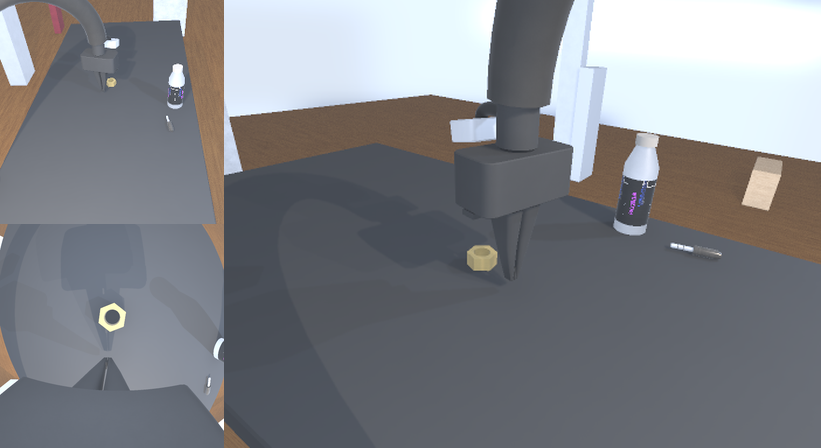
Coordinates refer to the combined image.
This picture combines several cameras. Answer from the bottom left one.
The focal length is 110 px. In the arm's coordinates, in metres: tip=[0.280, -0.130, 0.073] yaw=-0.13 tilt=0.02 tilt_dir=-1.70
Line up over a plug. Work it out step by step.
Plug: pixel (208, 387)
Spot straight below the gripper: (108, 356)
Offset right in the picture ≈ 0.249 m
Offset up in the picture ≈ -0.097 m
Picture right, in the arm's axes = (cos(yaw), sin(yaw)) = (cos(-0.13), sin(-0.13)) = (0.992, -0.130)
Picture up, in the arm's axes = (-sin(yaw), cos(yaw)) = (0.130, 0.992)
Move = offset right × picture right + offset up × picture up = 0.249 × (0.992, -0.130) + (-0.097) × (0.130, 0.992) = (0.234, -0.129) m
Goal = tip + move = (0.280, -0.130) + (0.234, -0.129) = (0.514, -0.259) m
Distance to move = √(0.234² + (-0.129)²) = 0.267 m
Lined up before moving (within 0.02 m)? 0.267 ≥ 0.02, so no
